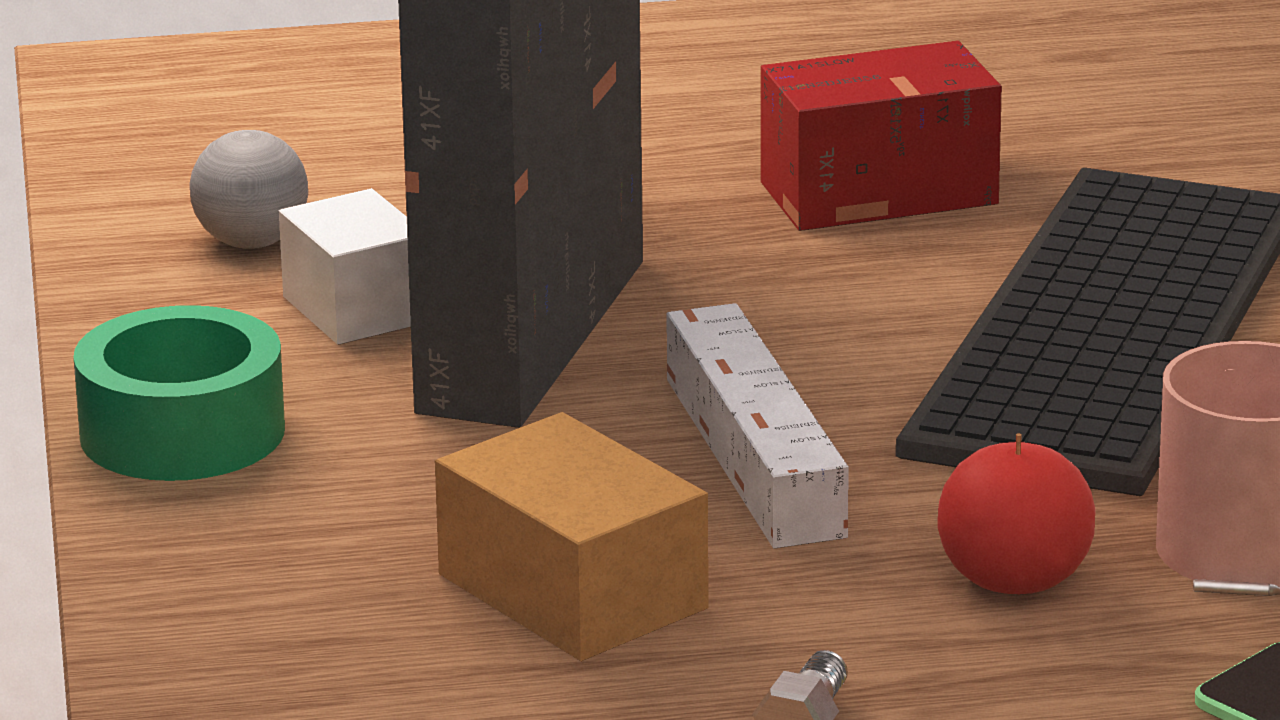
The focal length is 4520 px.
How far is the mug @ (1221,463) to the ball @ (246,187)?
Answer:
roughly 0.6 metres
depth of the spot at (1270,163)
Answer:
roughly 2.6 metres
For this image, determine the depth of the keyboard @ (1100,324).
Answer:
roughly 2.4 metres
Tell me the distance between the keyboard @ (1100,324) and the spot at (623,96).
Answer:
roughly 0.3 metres
i need the depth for the ball @ (246,187)
Answer:
roughly 2.5 metres
What's the depth to the spot at (606,506)?
Answer:
roughly 2.1 metres
How far into the scene is the mug @ (1221,463), counting from the camera?
Answer:
roughly 2.2 metres
I need to know if the spot at (623,96) is closer than 4 metres to the camera. Answer yes or no.
Answer:
yes
